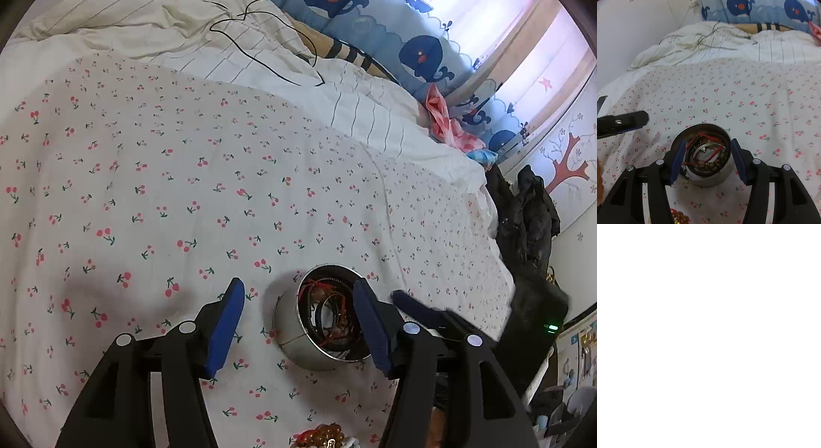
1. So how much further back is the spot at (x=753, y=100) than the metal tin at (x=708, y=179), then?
It's 12.6 centimeters deeper.
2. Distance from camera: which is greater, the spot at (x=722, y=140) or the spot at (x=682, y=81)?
That would be the spot at (x=682, y=81).
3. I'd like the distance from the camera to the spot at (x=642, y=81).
It's 39.3 centimeters away.
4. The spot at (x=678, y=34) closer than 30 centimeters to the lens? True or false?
False
